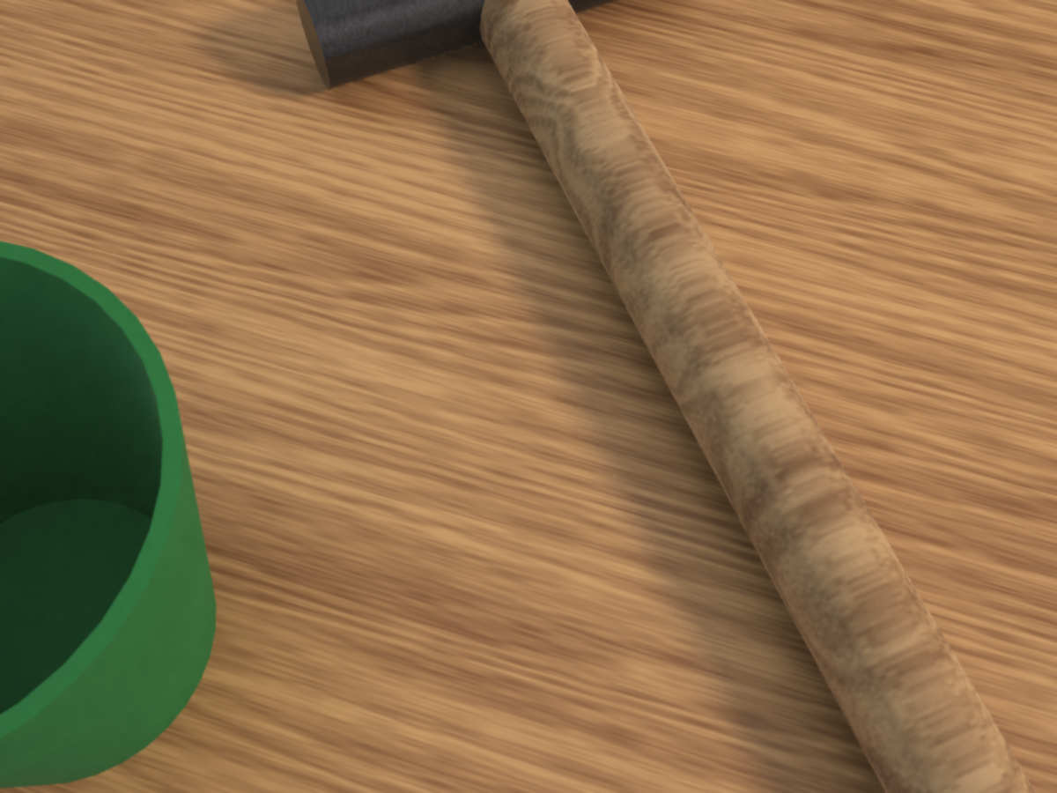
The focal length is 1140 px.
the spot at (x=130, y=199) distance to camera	29.6 centimetres
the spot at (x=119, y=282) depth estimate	28.5 centimetres
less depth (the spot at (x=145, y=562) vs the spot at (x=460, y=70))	The spot at (x=145, y=562)
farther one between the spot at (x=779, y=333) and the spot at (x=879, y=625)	The spot at (x=779, y=333)
